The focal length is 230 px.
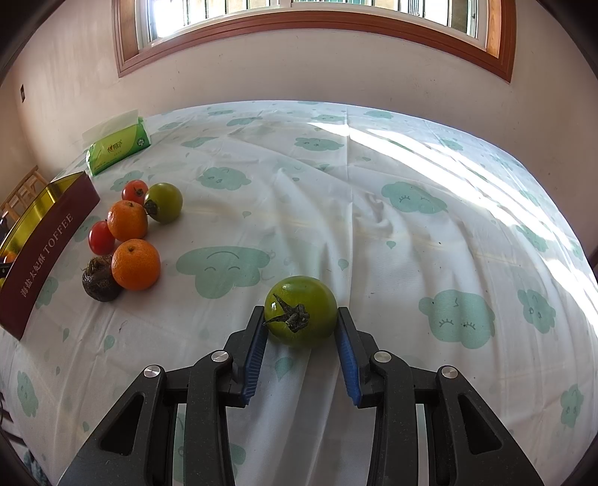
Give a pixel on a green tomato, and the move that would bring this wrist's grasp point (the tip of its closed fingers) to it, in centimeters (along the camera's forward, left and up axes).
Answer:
(301, 309), offset (-2.8, 0.1, 1.1)

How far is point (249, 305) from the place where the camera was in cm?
13.5

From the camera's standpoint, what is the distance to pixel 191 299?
0.447 ft

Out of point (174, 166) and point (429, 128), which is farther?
point (429, 128)

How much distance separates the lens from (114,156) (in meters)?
0.29

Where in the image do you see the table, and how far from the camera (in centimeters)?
(392,209), 18.9 centimeters

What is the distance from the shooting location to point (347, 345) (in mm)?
87

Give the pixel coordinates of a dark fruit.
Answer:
(99, 279)

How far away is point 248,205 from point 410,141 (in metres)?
0.28

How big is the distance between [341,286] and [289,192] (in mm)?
106

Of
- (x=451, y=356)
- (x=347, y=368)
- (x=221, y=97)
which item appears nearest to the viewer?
(x=347, y=368)

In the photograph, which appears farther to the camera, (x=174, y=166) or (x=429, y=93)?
(x=429, y=93)

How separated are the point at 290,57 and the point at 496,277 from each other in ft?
2.49

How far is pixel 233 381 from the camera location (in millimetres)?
69

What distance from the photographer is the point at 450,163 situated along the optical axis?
0.27 m

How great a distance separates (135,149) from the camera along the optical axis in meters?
0.31

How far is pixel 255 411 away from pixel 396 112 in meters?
0.79

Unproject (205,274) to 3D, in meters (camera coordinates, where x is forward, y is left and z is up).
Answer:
(0.149, 0.066, -0.015)

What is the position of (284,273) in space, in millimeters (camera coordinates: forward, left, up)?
(149, 10, -13)

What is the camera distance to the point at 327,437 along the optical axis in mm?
85
